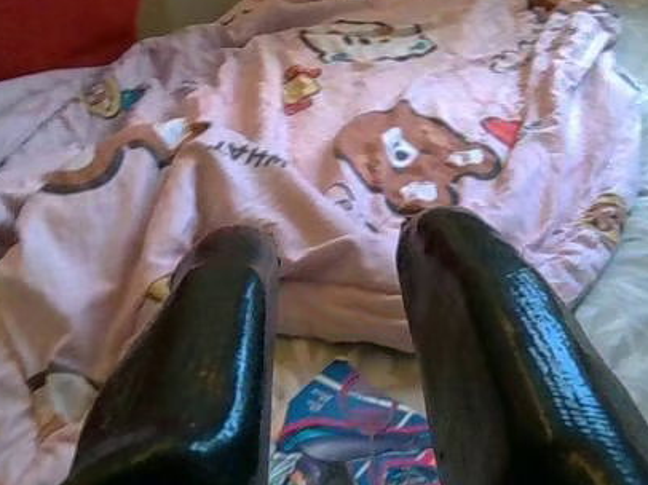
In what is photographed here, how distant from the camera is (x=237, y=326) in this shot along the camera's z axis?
0.067 meters

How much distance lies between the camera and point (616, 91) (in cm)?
84.6

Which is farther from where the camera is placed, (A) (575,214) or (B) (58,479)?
(A) (575,214)

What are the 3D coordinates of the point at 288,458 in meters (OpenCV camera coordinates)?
(-0.026, 0.151, 0.439)

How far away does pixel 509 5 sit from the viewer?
1086 mm

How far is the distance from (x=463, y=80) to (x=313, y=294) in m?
0.520

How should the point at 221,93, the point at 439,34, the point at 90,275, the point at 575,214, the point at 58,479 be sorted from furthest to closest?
the point at 439,34 → the point at 221,93 → the point at 575,214 → the point at 90,275 → the point at 58,479

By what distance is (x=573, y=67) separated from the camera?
883 mm

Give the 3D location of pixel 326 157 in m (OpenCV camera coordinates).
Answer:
(0.001, -0.096, 0.739)

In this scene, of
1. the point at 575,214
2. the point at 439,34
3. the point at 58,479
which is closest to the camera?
the point at 58,479

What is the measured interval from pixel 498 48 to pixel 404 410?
27.83 inches

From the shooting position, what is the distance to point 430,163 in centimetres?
74.4

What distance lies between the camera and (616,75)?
0.882 m

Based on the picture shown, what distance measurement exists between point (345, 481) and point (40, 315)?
258 mm

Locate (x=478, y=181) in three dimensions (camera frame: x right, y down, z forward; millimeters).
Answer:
(170, -67, 716)

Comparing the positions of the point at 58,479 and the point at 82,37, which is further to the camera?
the point at 82,37

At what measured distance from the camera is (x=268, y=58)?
92.4 cm

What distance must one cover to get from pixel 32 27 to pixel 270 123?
31.6cm

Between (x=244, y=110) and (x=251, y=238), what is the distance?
755 millimetres

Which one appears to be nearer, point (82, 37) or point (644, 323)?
point (644, 323)

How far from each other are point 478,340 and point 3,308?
49.4 cm

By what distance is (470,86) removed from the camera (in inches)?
35.46

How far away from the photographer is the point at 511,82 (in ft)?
3.007
